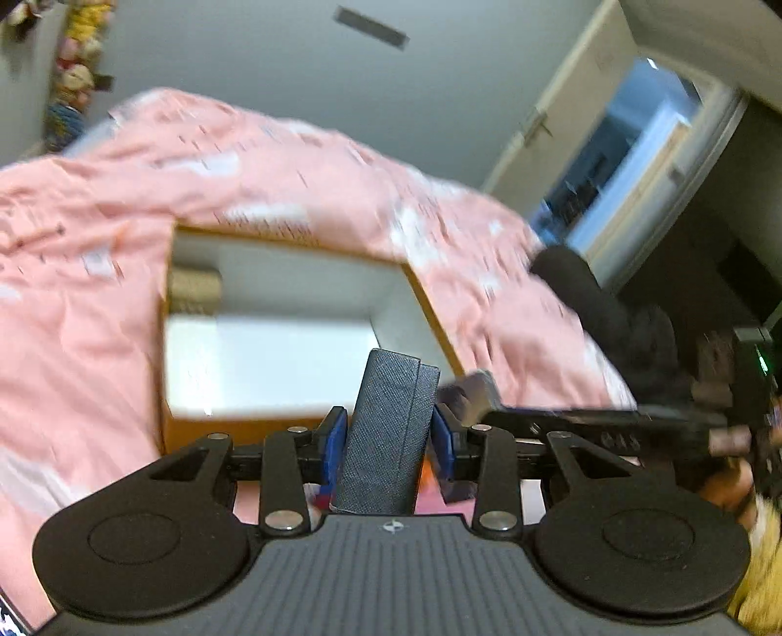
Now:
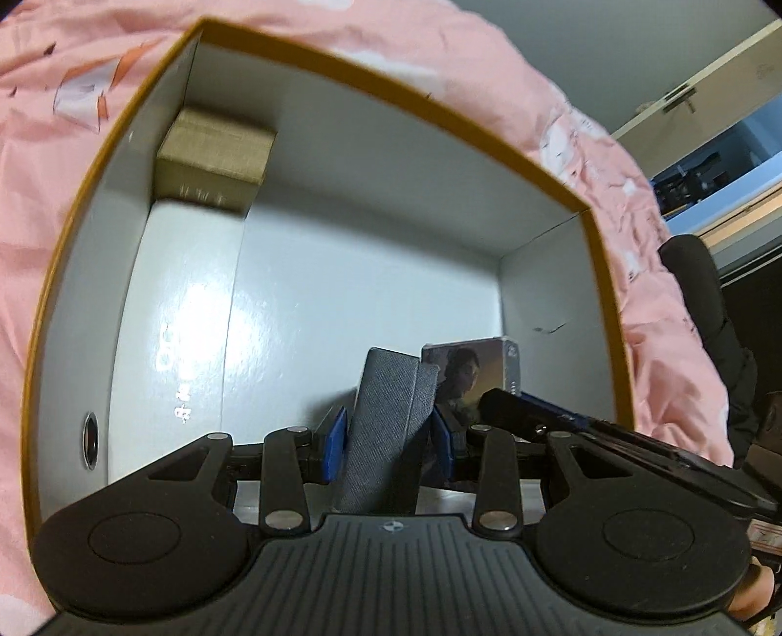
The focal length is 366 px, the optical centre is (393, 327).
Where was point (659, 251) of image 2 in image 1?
[526, 266]
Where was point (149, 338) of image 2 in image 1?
[183, 380]
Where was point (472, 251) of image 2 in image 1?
[350, 313]
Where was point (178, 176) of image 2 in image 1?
[179, 303]
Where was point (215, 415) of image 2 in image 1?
[223, 409]
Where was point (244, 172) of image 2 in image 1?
[211, 296]
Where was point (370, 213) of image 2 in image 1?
[280, 307]
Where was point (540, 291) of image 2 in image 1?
[395, 322]
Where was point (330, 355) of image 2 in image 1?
[275, 384]
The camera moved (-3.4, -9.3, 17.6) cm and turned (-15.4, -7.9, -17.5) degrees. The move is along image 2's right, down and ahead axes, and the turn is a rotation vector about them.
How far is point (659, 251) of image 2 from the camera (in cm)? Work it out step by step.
Match in image 1: (526, 266)
Lens distortion: too large to triangulate
Estimated depth ≈ 63.2 cm
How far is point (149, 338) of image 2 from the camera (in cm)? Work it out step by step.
Match in image 1: (183, 380)
Lens distortion: too large to triangulate
Estimated depth ≈ 14.3 cm
